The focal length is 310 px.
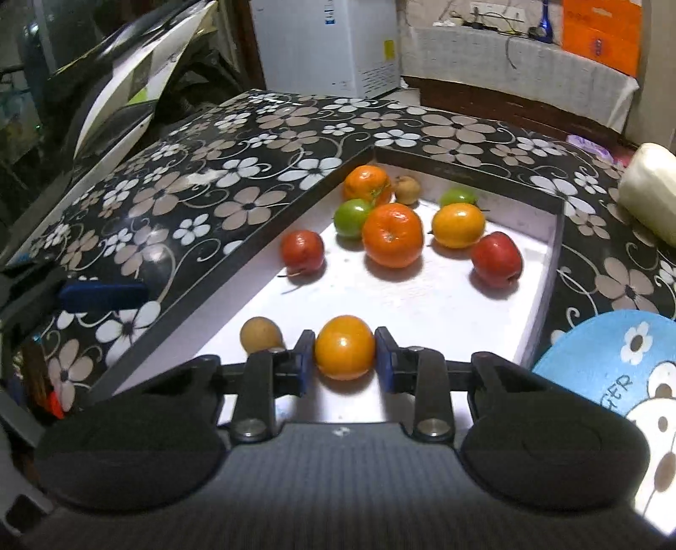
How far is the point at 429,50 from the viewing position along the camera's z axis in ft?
4.555

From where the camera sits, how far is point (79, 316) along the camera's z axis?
21.9cm

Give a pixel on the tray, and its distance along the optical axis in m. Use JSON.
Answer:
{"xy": [558, 237], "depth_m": 0.168}

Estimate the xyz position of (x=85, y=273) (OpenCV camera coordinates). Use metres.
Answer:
(-0.289, 0.014, 0.263)

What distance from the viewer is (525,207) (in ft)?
0.690

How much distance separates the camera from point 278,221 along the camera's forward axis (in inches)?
8.35

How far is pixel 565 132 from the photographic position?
119.8 cm

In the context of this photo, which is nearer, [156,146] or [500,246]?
[500,246]

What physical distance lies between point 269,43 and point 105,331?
216.2 centimetres

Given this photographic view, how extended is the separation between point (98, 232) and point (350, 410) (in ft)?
1.243

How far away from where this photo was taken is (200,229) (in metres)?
0.284

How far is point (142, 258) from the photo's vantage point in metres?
0.265

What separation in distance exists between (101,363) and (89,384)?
21 millimetres

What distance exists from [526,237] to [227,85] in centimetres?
139.5

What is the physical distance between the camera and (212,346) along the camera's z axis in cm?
18.8

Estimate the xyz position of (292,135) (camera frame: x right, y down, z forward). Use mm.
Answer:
(-71, -175, 412)

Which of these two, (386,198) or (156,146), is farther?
(156,146)

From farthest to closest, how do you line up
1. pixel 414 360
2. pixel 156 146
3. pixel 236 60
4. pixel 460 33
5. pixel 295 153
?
pixel 236 60
pixel 460 33
pixel 156 146
pixel 295 153
pixel 414 360
